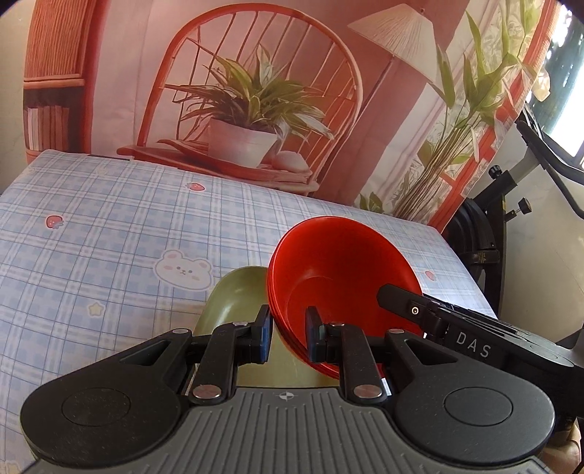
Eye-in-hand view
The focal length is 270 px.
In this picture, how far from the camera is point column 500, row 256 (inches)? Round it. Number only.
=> 26
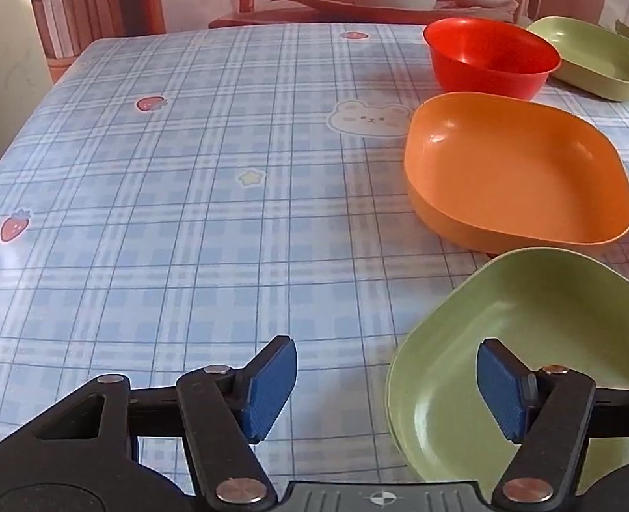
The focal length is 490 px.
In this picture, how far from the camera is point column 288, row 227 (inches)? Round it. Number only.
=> 11
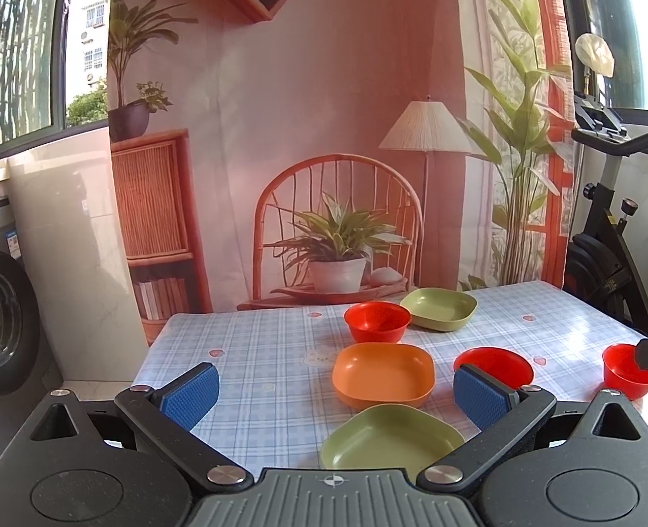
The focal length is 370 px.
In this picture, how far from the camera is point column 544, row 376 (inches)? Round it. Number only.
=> 18
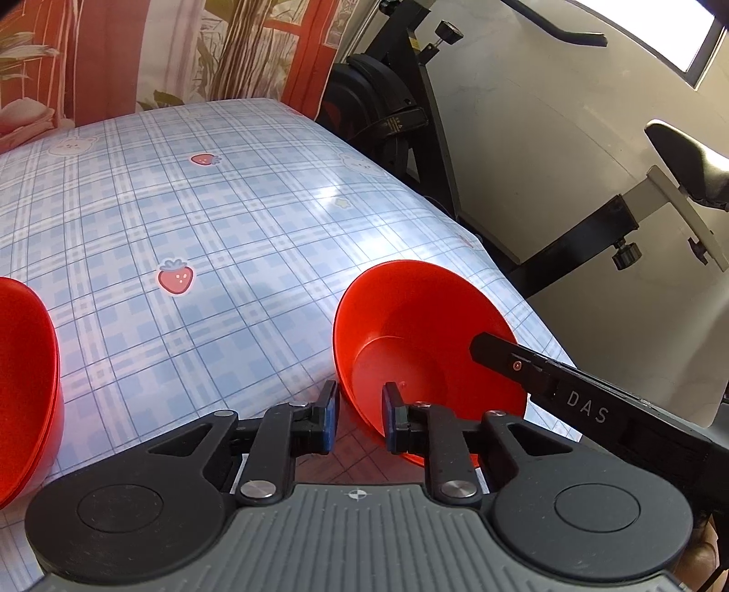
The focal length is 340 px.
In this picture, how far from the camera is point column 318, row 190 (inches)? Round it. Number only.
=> 12
